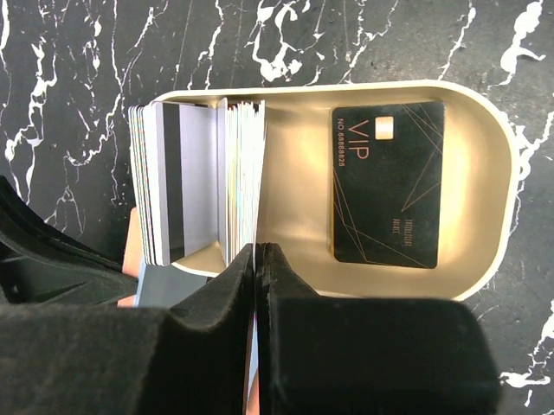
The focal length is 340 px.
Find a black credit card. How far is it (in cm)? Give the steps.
Position in the image: (387, 146)
Edge pixels: (388, 105), (388, 264)
Size in the image = 264 - 105 = 159 px
Real size ~ 8.4 cm
Depth = focal length * real size / size in the image = 340 * 8.4 / 159 = 18.0 cm
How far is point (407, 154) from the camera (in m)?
0.171
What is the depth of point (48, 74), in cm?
25.8
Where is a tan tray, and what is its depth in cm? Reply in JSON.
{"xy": [479, 166], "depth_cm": 15.9}
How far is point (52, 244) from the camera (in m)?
0.231
